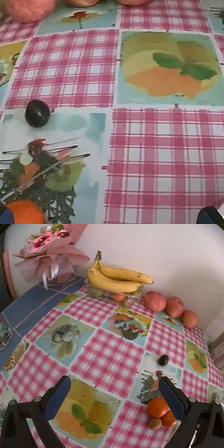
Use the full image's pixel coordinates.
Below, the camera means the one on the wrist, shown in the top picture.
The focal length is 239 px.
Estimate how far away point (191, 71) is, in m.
0.24
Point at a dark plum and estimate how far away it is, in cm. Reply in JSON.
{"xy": [37, 114], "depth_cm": 21.9}
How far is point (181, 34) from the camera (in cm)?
26.7
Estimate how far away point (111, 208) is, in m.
0.19
